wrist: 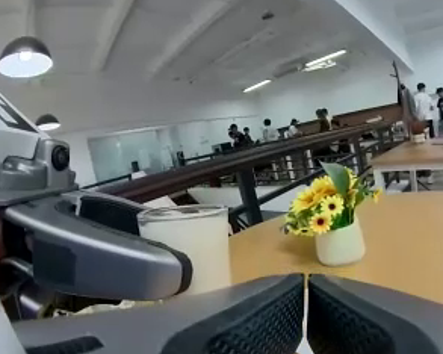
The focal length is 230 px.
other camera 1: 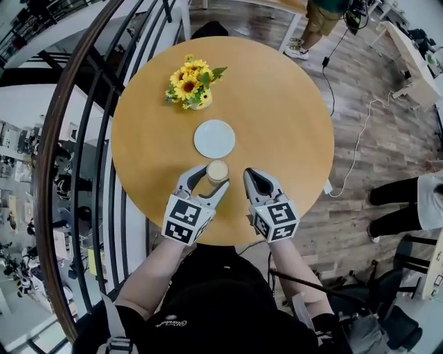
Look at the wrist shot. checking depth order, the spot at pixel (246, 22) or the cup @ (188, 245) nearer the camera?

the cup @ (188, 245)

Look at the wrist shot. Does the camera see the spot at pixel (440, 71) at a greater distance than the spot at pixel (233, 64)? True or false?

false

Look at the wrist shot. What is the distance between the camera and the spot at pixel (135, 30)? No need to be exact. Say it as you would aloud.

four hundred twenty-eight centimetres

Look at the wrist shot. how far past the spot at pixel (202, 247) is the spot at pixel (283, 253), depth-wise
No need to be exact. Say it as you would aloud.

thirty-eight centimetres

